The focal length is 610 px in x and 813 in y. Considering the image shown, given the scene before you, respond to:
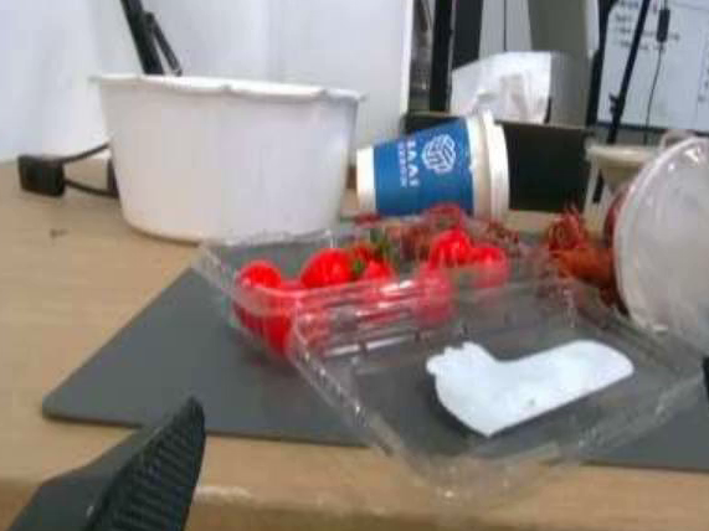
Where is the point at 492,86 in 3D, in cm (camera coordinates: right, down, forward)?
(17.0, -16.1, 74.2)

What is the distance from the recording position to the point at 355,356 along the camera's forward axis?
0.255 meters

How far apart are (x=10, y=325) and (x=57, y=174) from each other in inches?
12.66

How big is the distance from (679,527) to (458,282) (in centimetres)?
15.3

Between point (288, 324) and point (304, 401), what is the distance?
2.8 cm

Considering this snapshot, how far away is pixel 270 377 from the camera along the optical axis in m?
0.264

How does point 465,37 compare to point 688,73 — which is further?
point 688,73

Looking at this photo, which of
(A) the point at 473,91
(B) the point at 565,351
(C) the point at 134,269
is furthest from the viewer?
(A) the point at 473,91

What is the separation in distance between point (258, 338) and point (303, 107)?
0.669 ft

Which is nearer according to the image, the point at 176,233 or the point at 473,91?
the point at 176,233

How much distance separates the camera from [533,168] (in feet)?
2.314

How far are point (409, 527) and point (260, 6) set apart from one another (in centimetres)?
69.5

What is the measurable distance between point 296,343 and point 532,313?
14.6 cm

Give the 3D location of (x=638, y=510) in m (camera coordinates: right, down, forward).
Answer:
(0.096, 0.062, 0.191)

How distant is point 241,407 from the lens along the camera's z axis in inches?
9.43

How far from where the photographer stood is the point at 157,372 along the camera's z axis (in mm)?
262

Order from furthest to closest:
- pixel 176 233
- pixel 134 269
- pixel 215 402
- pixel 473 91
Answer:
pixel 473 91 > pixel 176 233 > pixel 134 269 > pixel 215 402

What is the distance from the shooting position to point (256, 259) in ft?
1.135

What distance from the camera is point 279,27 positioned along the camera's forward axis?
797 millimetres

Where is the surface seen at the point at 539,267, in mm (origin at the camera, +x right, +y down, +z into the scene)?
(110, 2, 351)

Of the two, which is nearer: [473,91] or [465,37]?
[473,91]

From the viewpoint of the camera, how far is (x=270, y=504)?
0.622 ft

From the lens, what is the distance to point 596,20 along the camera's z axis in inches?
48.63
